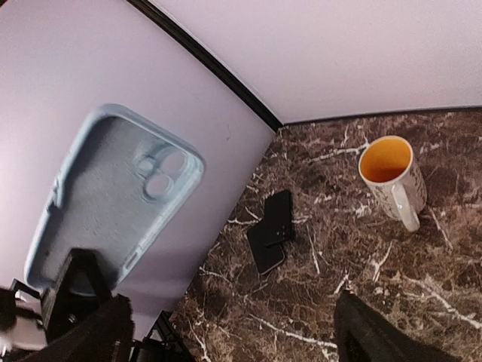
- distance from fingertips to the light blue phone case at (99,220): 102 millimetres
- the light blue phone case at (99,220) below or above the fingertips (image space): above
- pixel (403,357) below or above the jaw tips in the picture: below
